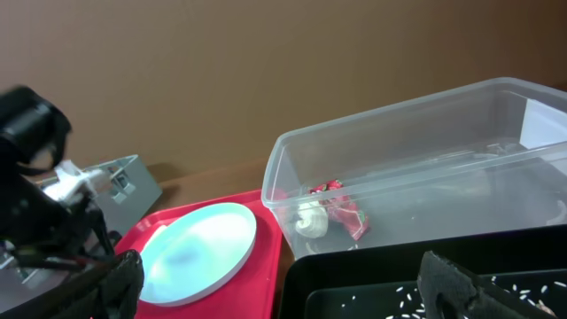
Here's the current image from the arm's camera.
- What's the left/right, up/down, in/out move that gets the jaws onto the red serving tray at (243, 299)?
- left by 42 mm, then down by 202 mm, then forward by 150 mm
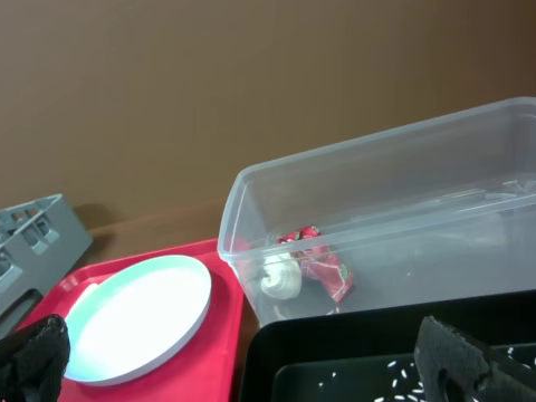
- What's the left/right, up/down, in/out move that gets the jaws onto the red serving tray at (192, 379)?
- left by 44 mm, then down by 202 mm, then forward by 150 mm
